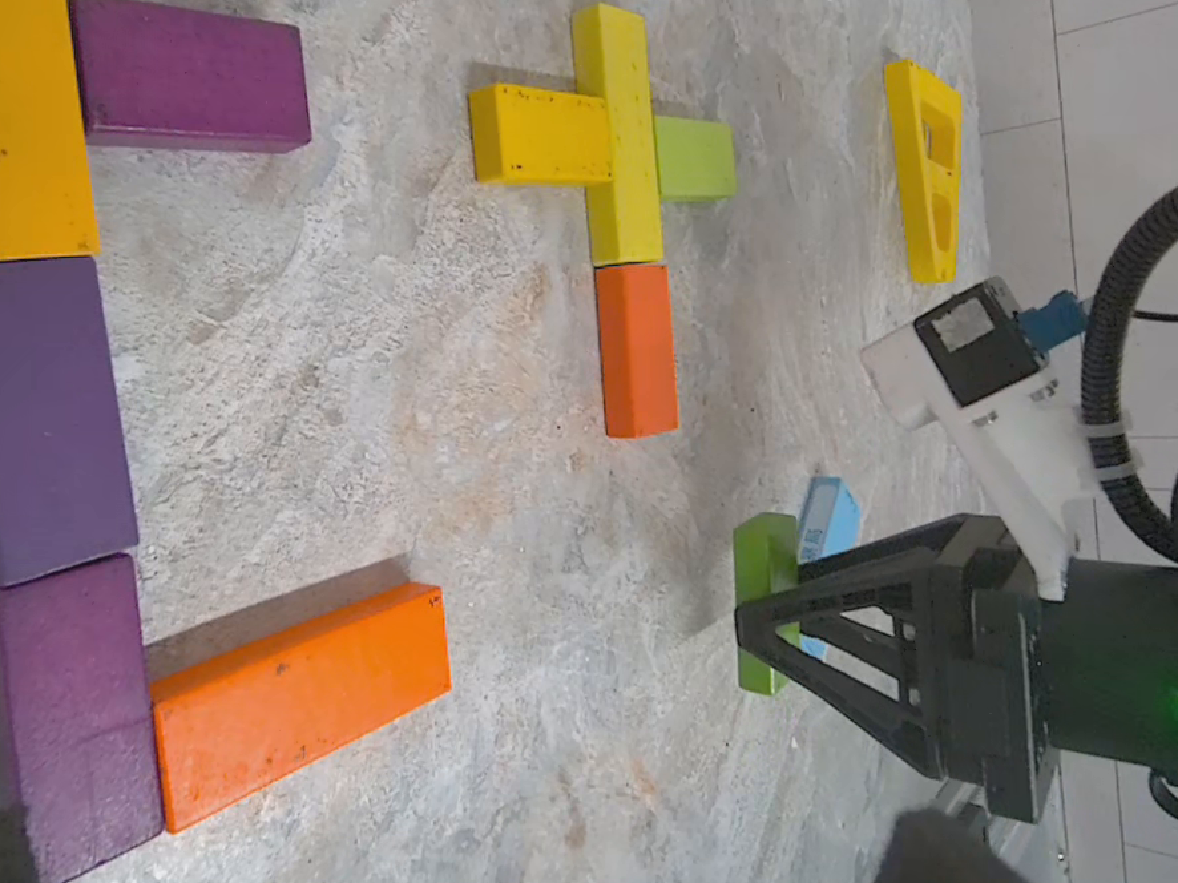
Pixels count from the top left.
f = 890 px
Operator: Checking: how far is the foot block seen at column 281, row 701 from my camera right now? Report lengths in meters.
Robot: 0.215 meters
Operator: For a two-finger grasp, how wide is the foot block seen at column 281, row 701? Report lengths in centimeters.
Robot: 3.2 centimeters
